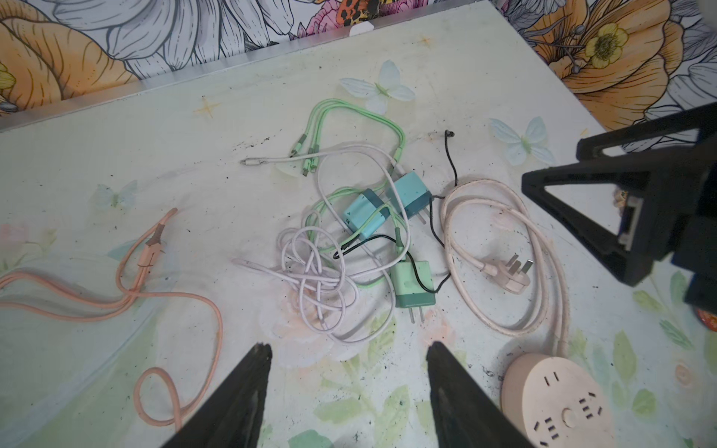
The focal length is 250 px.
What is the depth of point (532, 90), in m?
0.44
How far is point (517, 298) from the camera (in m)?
0.31
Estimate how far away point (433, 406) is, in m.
0.09
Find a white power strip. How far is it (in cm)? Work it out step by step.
Position in the image: (553, 402)
Opposite edges: (501, 400), (607, 400)
Apparent size = 607 - 501 = 106 px
Real size ≈ 10.3 cm
Depth = focal length * real size / apparent size = 250 * 10.3 / 106 = 24.3 cm
